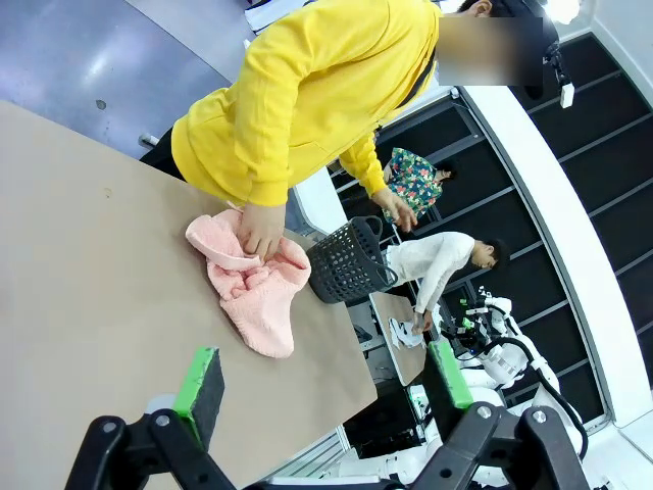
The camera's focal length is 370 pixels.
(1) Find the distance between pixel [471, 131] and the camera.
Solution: ~487 cm
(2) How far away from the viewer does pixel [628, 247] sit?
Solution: ~353 cm
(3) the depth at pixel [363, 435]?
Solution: ~213 cm
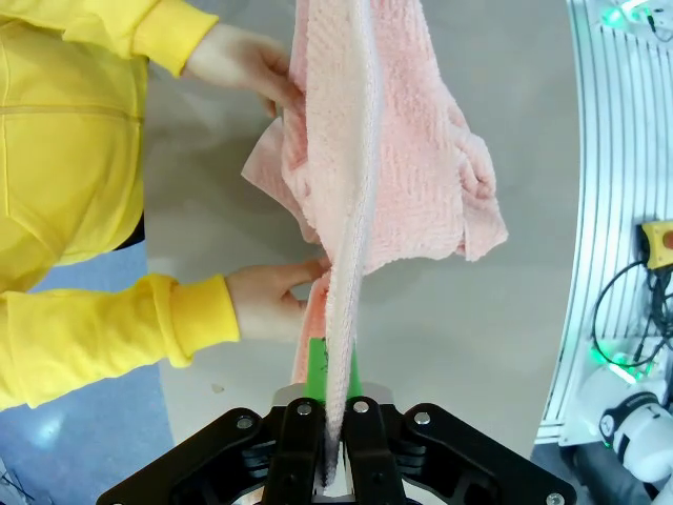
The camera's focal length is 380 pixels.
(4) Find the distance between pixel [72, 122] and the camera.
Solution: ~34 cm
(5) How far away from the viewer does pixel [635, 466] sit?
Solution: ~40 cm
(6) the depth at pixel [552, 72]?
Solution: ~40 cm
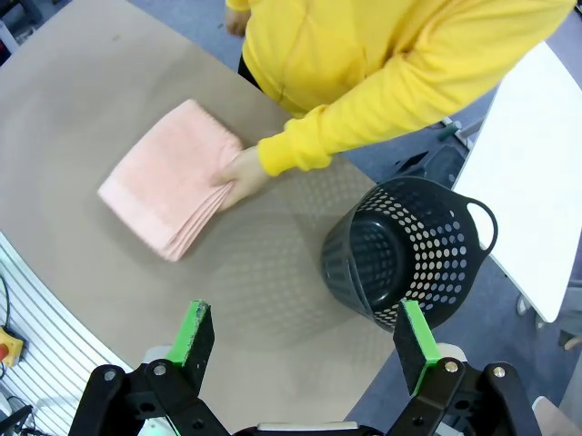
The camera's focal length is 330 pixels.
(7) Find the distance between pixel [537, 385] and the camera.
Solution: ~175 cm
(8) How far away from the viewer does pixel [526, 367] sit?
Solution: ~174 cm
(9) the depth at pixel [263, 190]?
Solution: ~64 cm
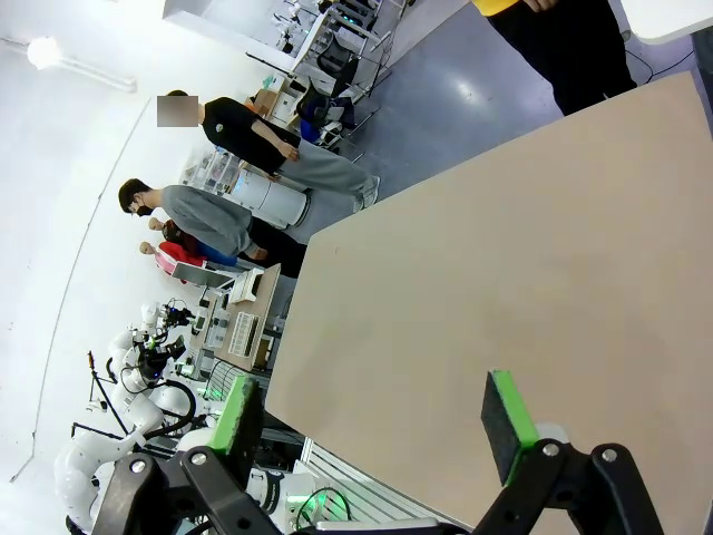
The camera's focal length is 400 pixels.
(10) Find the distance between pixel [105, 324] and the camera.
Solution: ~341 cm
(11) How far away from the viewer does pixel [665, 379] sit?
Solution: ~31 cm
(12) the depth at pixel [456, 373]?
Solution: ~58 cm
